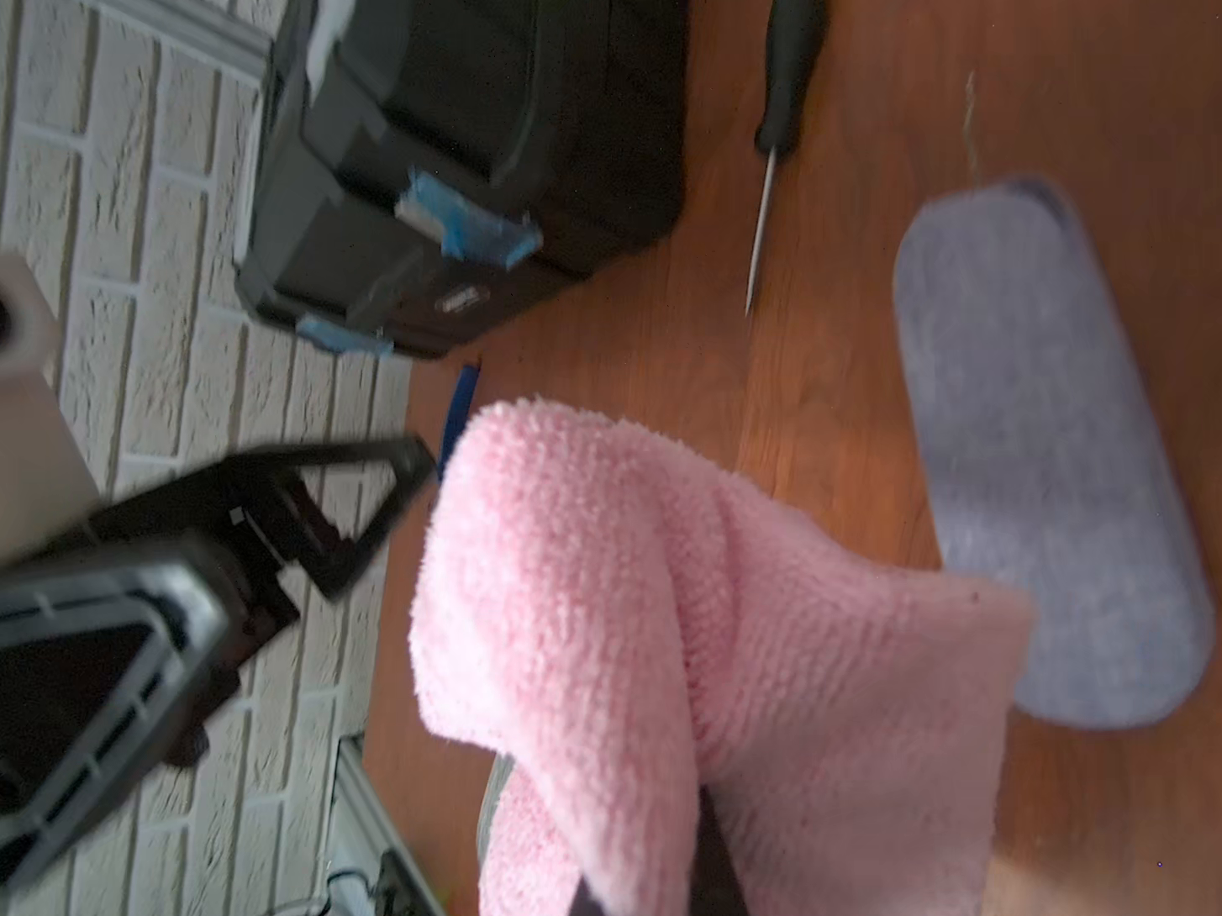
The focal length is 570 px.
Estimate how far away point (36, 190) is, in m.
0.524
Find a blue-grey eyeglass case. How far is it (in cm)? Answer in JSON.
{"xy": [1045, 455], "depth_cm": 16.6}
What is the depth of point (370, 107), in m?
0.253
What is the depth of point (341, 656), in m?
0.709
